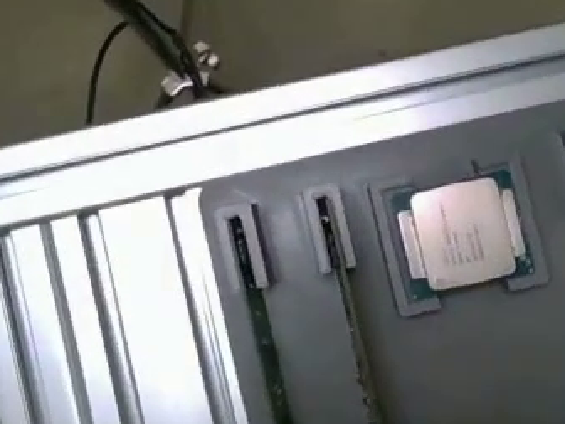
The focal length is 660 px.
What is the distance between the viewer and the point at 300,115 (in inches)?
11.85

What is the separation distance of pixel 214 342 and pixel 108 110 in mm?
973

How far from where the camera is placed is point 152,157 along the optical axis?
0.302 meters

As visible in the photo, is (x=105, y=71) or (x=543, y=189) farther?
(x=105, y=71)

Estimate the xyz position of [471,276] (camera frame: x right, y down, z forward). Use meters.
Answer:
(0.078, 0.027, 0.269)

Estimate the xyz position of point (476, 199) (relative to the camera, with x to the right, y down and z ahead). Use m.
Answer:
(0.080, -0.005, 0.269)

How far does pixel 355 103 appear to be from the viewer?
11.83 inches

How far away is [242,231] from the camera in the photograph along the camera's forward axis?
269 mm

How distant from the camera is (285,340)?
0.284m

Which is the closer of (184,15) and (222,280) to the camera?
(222,280)

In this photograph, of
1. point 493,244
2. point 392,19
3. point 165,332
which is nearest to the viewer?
point 493,244

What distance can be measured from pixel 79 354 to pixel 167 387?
0.140 ft

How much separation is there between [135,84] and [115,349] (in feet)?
3.145

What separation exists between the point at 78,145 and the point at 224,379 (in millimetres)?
123

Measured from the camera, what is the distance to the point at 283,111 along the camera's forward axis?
298 millimetres

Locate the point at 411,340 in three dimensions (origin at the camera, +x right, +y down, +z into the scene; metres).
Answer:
(0.055, 0.055, 0.281)

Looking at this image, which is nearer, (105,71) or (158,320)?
(158,320)

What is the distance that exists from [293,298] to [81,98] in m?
1.013

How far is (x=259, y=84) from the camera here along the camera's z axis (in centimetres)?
118.4

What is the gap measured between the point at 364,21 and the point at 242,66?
232 millimetres

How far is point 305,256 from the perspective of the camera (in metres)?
0.285

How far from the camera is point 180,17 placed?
119.2 centimetres

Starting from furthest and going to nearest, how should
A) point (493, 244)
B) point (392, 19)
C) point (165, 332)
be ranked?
point (392, 19), point (165, 332), point (493, 244)
